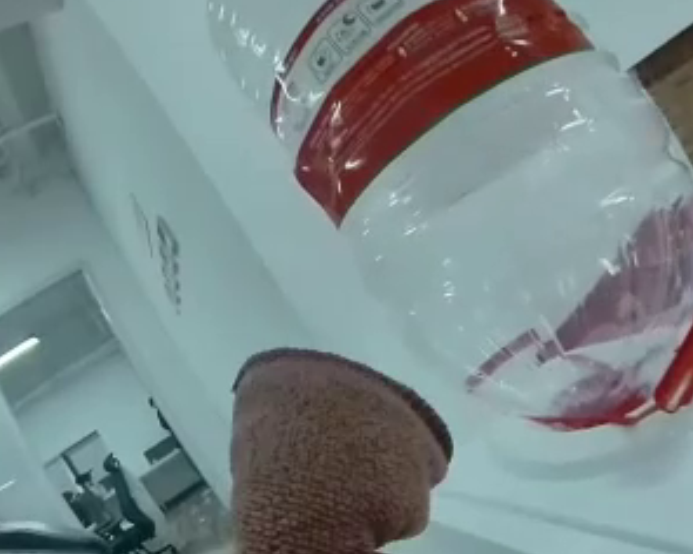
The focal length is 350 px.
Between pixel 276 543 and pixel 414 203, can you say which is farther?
pixel 414 203

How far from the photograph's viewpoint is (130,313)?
6.771ft

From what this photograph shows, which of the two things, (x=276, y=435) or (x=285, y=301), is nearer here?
(x=276, y=435)

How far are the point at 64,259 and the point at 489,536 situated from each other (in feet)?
8.990

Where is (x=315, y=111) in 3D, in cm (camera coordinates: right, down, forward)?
(-1.7, -10.2, 21.9)

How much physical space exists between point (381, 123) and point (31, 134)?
2.719m

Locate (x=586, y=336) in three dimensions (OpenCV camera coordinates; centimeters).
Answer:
(12.7, 2.5, 17.1)

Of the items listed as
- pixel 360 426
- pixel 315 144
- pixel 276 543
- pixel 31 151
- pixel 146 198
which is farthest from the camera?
pixel 31 151

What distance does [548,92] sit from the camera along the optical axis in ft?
0.549

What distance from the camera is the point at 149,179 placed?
81.1 cm

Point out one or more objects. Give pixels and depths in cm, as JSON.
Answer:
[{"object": "cloth", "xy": [313, 477], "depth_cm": 6.9}]

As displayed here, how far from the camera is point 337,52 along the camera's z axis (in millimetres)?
196

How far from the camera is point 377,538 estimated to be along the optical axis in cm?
7.1

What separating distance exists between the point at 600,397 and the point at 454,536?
144 mm

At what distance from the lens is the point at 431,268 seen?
20.1 cm

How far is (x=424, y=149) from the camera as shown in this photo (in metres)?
0.187

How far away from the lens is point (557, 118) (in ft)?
0.549

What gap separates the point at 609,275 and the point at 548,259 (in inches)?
1.28
